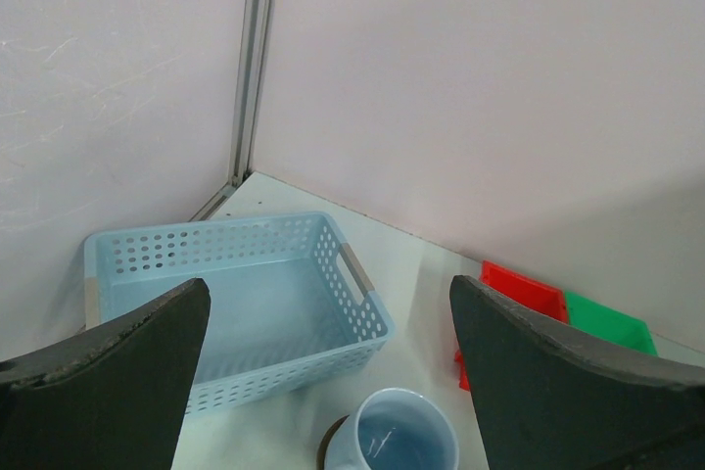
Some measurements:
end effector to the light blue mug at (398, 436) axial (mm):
33
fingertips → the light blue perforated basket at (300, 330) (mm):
404
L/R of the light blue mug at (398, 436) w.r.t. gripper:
right
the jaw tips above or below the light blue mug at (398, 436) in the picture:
above
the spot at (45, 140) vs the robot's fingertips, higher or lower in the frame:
higher
